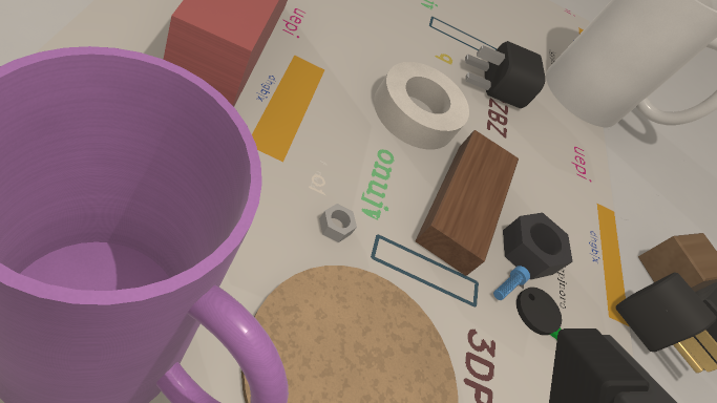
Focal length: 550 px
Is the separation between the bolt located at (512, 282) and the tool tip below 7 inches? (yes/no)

No.

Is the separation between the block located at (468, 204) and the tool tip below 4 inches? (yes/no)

No.

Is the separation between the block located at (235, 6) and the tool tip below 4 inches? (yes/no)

No.

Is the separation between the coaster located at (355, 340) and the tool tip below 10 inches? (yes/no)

Yes.

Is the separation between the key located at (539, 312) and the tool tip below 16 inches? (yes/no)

Yes.

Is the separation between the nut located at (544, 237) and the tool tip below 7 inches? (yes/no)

No.

